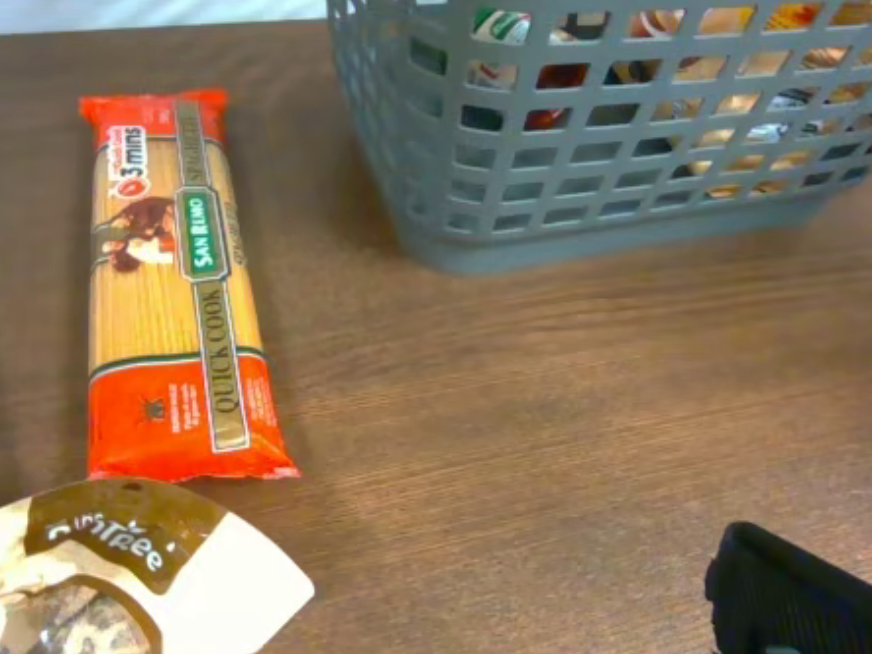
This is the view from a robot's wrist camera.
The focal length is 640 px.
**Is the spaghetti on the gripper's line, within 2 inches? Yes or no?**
No.

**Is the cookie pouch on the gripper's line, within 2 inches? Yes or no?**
No.

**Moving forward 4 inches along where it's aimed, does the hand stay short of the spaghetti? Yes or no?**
Yes.

